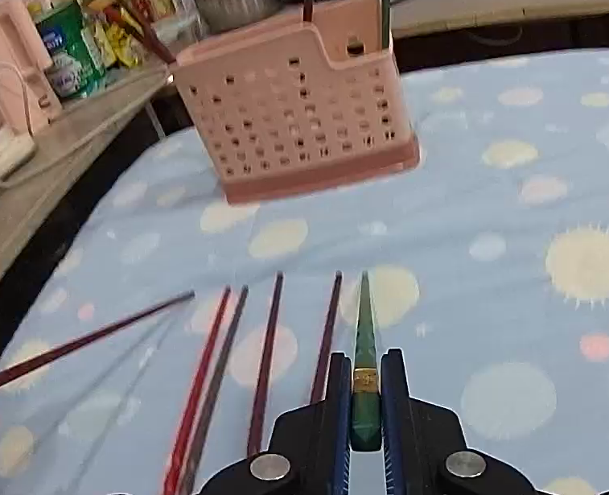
measured distance the pink perforated utensil basket at (294, 108) to the red chopstick at (81, 341): 26.3cm
spatial distance pixel (452, 83) to pixel (54, 282): 49.1cm
greater camera distance (pixel (210, 348), the pink perforated utensil basket at (294, 108)): the pink perforated utensil basket at (294, 108)
pixel (581, 464) depth from viewpoint: 18.7cm
3D dist pixel (597, 112) to pixel (210, 348): 39.3cm
depth margin pixel (452, 83) over the red chopstick at (81, 341): 14.2cm
true distance pixel (581, 464) to pixel (541, 216): 18.2cm
distant one of pixel (54, 282), pixel (541, 216): pixel (54, 282)
